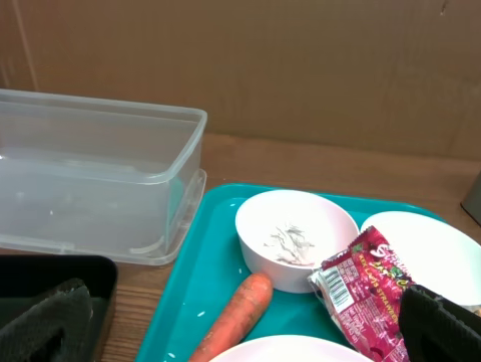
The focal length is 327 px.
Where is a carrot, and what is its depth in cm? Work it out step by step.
Pixel: (240, 317)
Edge pixels: (221, 314), (247, 332)
Apparent span = √((247 - 221)² + (332 - 314)²) = 32 px
Real span ≈ 2.4 cm
Distance = focal length · real span / apparent span = 327 · 2.4 / 32 = 24.5 cm
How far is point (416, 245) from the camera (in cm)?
34.5
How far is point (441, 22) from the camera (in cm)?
49.2
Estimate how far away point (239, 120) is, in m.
0.599
